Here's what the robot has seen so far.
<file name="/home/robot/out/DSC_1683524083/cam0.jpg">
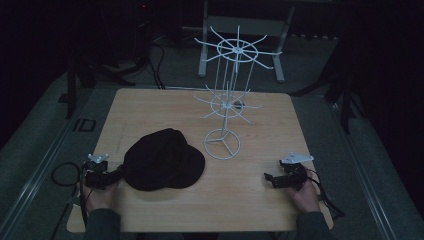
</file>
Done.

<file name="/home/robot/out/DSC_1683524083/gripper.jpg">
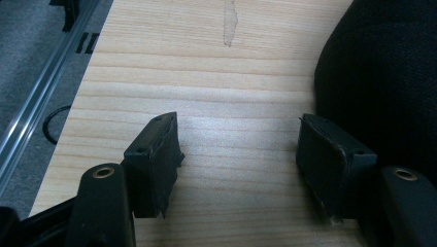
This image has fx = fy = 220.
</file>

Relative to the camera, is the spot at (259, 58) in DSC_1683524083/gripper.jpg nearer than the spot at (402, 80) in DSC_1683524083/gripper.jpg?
no
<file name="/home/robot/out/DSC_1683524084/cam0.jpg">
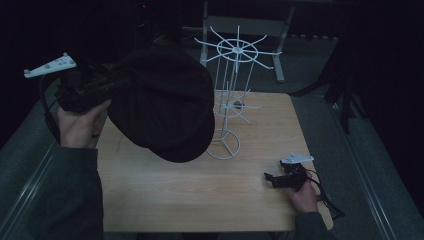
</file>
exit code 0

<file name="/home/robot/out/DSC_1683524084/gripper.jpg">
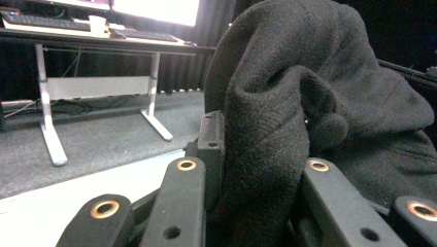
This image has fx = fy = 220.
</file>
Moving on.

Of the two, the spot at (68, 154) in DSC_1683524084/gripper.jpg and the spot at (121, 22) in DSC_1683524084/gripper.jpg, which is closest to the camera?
the spot at (68, 154) in DSC_1683524084/gripper.jpg
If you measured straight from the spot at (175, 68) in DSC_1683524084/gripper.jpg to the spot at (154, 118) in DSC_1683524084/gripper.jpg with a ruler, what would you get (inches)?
29.1 inches
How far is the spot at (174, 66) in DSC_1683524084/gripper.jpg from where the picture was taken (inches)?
95.8 inches
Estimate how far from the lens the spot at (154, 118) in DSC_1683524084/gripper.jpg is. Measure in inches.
78.4 inches
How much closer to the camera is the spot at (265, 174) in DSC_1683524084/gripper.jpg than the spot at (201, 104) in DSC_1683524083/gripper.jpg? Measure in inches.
2.1 inches
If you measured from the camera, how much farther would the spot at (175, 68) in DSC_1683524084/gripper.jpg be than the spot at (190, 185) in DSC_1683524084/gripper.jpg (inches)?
94.2 inches
